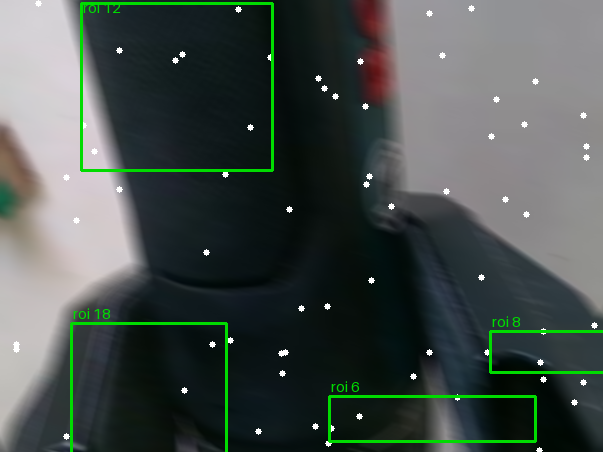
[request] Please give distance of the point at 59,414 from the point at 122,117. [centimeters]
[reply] 3.2 cm.
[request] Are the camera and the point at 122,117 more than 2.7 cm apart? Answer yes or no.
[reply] Yes.
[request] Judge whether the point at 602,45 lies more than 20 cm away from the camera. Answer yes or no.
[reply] No.
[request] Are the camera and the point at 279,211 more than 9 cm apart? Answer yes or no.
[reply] No.
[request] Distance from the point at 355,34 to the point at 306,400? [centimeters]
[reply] 4.1 cm.
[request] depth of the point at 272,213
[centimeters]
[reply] 6.5 cm.
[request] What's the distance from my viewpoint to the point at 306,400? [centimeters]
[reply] 7.4 cm.
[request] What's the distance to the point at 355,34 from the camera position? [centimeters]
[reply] 6.5 cm.
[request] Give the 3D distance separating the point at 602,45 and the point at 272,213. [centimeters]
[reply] 7.1 cm.
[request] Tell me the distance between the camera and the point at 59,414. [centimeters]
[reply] 6.3 cm.
